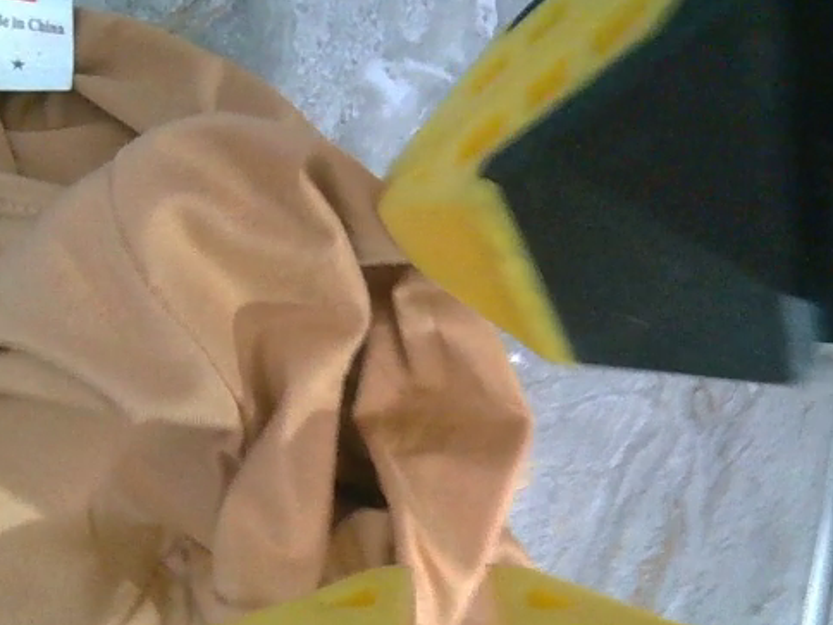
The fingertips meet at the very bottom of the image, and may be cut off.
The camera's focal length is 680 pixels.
### Aligning with the small white label at [19, 28]. Lateral correction? Vertical correction? (in meters)
left by 0.114; up by 0.072

### Along the gripper's axis, how far is the small white label at [19, 28] ahead of the jaws? (in meters) Just the number.
0.126

